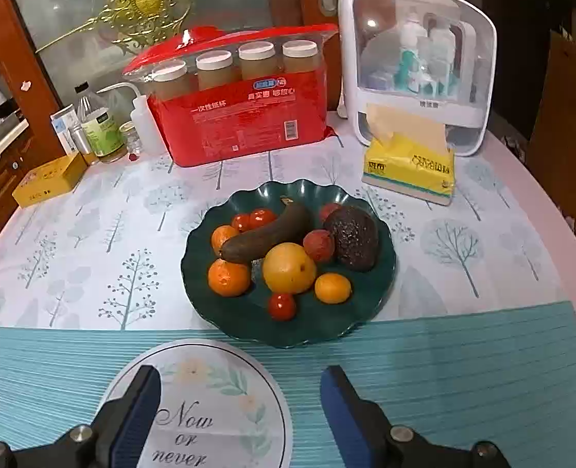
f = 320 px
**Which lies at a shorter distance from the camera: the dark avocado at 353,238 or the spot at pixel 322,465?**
the spot at pixel 322,465

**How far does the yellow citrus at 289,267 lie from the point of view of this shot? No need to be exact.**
30 centimetres

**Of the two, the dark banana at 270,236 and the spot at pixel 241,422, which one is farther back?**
the dark banana at 270,236

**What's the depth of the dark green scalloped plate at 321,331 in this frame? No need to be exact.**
28 centimetres

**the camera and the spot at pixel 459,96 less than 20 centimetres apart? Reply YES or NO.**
NO

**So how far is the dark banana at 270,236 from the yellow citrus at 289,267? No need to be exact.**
4 centimetres

